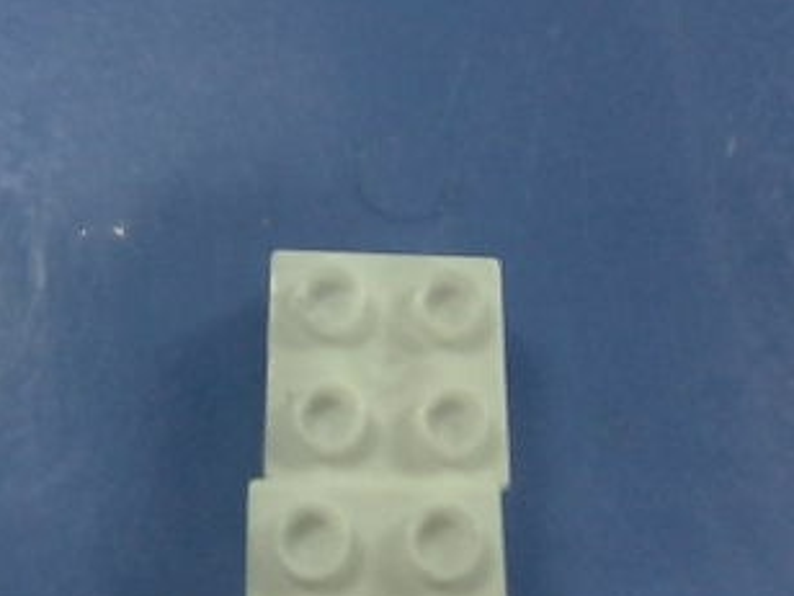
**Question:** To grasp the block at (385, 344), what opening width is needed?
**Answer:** 3 cm

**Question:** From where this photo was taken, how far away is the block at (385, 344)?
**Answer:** 16 cm

